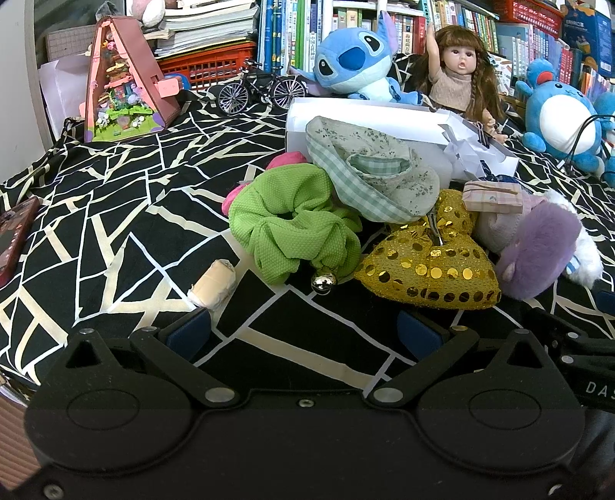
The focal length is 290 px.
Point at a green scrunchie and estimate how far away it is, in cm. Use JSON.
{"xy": [292, 227], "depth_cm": 14.8}
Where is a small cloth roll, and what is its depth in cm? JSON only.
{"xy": [213, 285], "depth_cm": 16.0}
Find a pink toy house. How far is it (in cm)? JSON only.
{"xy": [123, 96], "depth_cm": 39.4}
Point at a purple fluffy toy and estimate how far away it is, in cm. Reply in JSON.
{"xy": [538, 250], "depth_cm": 12.6}
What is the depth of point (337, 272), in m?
0.17
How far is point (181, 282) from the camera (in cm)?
17.0
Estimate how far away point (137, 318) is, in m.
0.15
